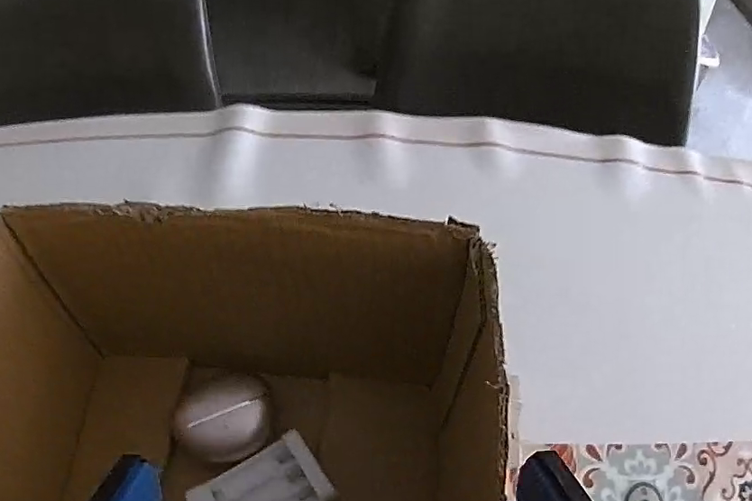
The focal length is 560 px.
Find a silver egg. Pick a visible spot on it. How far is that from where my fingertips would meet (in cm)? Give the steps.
Where the fingertips would meet: at (341, 466), depth ≈ 12.9 cm
Silver egg: at (223, 414), depth ≈ 30.6 cm
Forward = object depth - fingertip depth = 30.6 - 12.9 = 17.7 cm
Right of the fingertips ≈ -6.5 cm
Down from the fingertips ≈ 2.0 cm
Straight-line distance = √(forward² + right² + down²) = √(17.7² + (-6.5)² + 2.0²) = 19.0 cm
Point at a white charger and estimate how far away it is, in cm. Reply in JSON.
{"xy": [260, 494], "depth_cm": 28.8}
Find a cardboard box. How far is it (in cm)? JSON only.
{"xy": [40, 342], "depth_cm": 28.1}
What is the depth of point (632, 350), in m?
0.350
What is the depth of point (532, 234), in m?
0.404
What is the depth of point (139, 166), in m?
0.464
